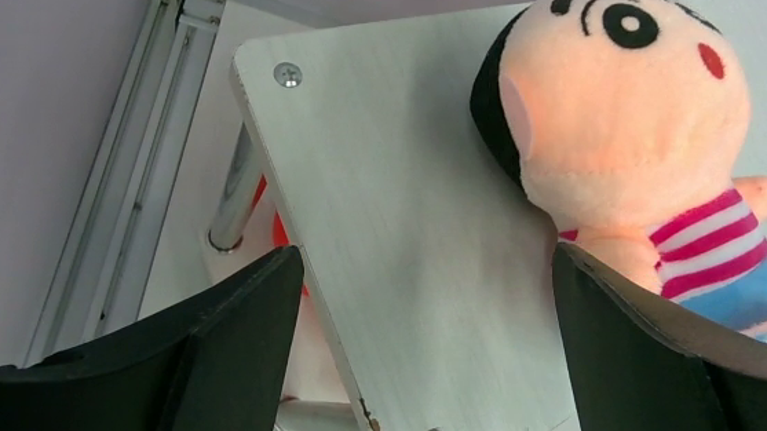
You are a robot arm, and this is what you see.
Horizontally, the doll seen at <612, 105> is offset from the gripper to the right.
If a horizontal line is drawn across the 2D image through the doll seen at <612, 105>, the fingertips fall below it.
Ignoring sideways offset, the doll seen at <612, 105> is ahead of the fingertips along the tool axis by 0.052 metres.
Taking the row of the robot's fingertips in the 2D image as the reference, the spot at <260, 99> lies above it.
